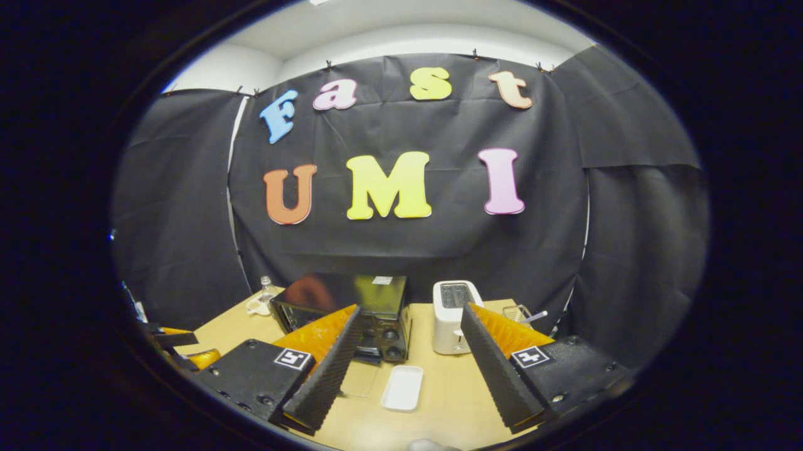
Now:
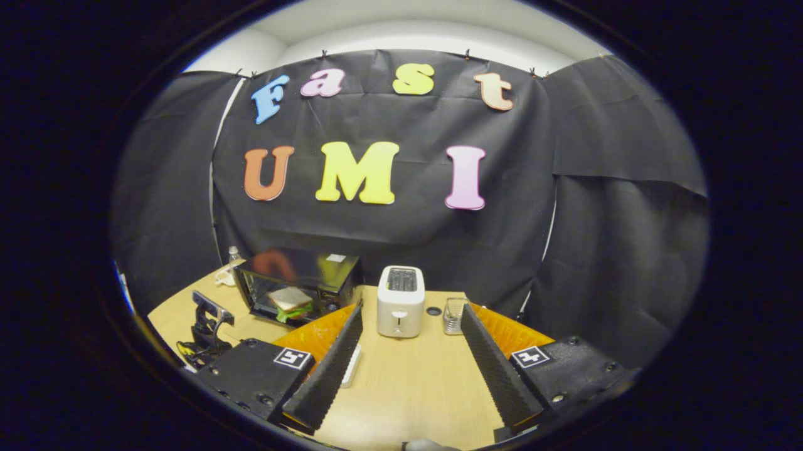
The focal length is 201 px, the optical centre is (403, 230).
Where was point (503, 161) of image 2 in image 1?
[535, 160]
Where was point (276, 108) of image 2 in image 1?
[289, 125]
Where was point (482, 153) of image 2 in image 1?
[513, 154]
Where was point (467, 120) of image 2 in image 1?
[492, 121]
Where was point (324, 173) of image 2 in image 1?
[353, 190]
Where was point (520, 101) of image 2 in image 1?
[537, 98]
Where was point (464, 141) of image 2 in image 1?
[493, 143]
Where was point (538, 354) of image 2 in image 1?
on the gripper
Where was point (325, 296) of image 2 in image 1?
[382, 324]
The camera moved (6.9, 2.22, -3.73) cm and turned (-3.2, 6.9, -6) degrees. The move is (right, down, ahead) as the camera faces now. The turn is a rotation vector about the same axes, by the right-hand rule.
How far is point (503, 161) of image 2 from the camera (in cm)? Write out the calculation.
Match in image 1: (535, 160)
Lens distortion: too large to triangulate
Depth ≈ 75.0 cm
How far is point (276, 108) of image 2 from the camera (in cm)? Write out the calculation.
Match in image 1: (289, 125)
Lens distortion: too large to triangulate
Depth ≈ 69.5 cm
